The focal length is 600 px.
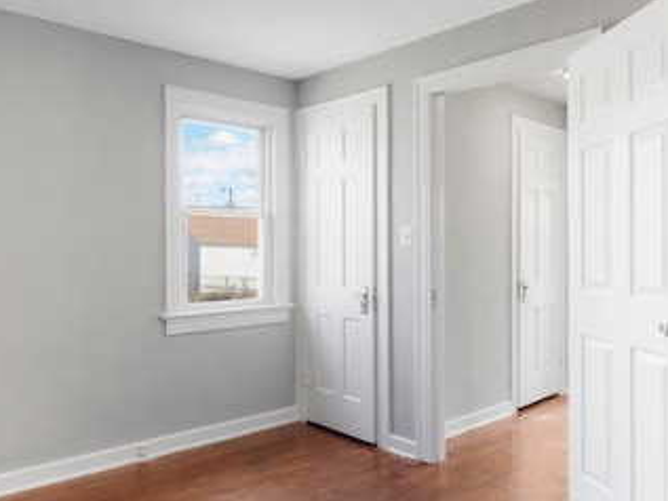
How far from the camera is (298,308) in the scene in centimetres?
437

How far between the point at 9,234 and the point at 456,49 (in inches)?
103

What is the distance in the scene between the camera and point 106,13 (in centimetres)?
300

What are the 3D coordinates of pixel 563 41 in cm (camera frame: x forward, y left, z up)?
(301, -107, 100)

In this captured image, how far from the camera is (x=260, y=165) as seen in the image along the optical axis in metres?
4.27

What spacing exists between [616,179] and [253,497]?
224cm

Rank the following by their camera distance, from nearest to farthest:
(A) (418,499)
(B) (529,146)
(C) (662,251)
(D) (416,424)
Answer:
(C) (662,251) < (A) (418,499) < (D) (416,424) < (B) (529,146)

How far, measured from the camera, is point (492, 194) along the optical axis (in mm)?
4633

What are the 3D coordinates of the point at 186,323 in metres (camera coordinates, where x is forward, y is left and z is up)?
(3.71, 0.95, -0.46)

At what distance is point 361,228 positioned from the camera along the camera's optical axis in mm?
3927

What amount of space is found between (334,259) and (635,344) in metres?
2.00

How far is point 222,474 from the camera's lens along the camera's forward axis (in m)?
3.31

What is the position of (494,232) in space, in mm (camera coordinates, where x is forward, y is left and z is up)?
(4653, -1159, 135)

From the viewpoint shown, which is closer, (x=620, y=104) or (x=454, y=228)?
(x=620, y=104)

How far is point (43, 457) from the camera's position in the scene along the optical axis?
306 centimetres

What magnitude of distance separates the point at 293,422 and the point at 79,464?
1.60 metres

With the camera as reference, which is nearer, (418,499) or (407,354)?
(418,499)

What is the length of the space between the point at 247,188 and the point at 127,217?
1010 millimetres

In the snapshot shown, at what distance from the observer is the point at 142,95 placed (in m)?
3.48

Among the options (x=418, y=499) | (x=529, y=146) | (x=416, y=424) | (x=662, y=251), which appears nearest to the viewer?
(x=662, y=251)

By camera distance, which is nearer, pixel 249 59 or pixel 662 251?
pixel 662 251

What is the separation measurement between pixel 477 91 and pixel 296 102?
1.30m

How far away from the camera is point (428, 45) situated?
3.58 metres
